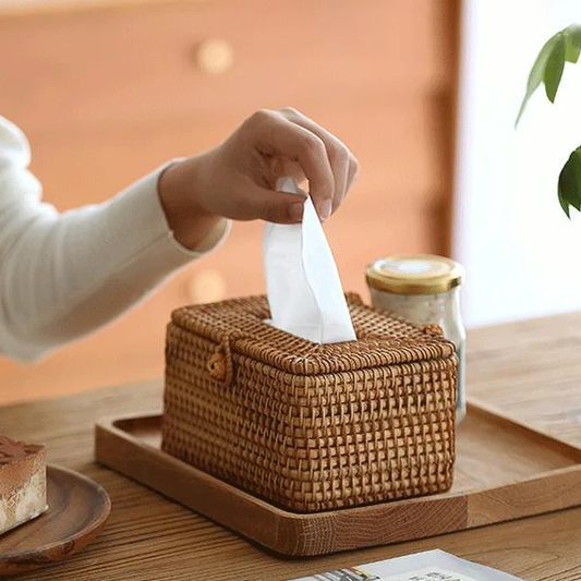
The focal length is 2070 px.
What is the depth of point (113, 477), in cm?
136.9
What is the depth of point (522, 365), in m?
1.597
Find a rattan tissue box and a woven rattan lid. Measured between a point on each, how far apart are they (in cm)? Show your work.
Rattan tissue box: at (311, 407), depth ≈ 123.9 cm
Woven rattan lid: at (307, 353), depth ≈ 125.6 cm
Difference in the image plane ≈ 3.1 cm
Depth difference = 125.6 − 123.9 = 1.7 cm
Straight-line distance = √(difference in the image plane² + depth difference²) = √(3.1² + 1.7²) = 3.5 cm
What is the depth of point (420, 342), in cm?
128.3
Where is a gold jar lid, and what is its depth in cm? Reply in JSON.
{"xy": [414, 274], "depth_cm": 138.6}
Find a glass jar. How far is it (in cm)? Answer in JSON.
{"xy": [423, 300], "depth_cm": 137.8}
